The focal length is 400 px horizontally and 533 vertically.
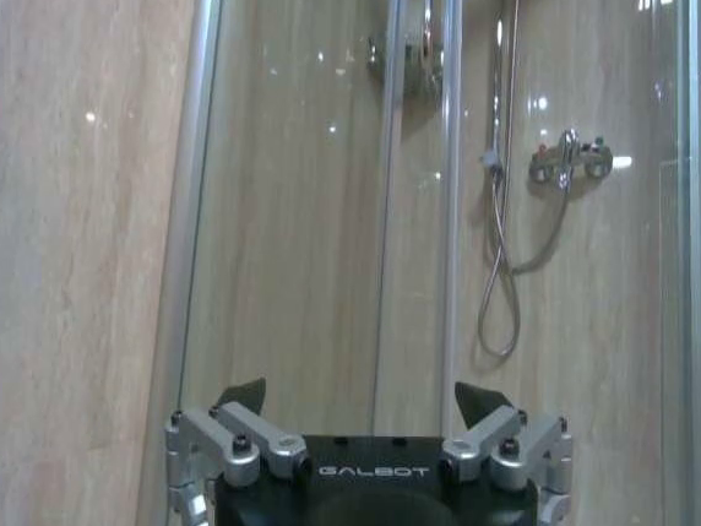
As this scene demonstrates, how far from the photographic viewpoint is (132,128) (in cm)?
60.9

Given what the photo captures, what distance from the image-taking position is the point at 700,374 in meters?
0.947

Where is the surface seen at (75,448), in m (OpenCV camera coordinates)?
(-0.373, 0.188, 0.537)

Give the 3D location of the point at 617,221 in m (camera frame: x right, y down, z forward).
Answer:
(0.686, -0.081, 1.066)

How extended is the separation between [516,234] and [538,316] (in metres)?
0.181

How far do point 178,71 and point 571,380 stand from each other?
1050 millimetres

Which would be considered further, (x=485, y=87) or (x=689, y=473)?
(x=485, y=87)

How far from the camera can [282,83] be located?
34.22 inches

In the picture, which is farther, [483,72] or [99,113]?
[483,72]

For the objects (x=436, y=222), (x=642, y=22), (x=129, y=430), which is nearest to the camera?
(x=436, y=222)

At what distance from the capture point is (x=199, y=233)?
2.216ft

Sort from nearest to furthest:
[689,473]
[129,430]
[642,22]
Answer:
[129,430] < [689,473] < [642,22]

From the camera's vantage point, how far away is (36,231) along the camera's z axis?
1.649 ft

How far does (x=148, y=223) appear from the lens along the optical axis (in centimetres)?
63.1

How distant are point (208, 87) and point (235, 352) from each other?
1.143 ft

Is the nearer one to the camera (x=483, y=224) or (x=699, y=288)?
(x=699, y=288)

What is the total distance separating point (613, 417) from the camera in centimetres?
100.9

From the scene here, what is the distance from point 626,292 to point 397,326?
829 mm

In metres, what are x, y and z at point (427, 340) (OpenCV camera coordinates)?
(0.092, 0.071, 0.499)

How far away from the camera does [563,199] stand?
1126mm

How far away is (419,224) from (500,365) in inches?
29.42

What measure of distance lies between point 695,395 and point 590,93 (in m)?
0.615

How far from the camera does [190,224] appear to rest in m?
0.668
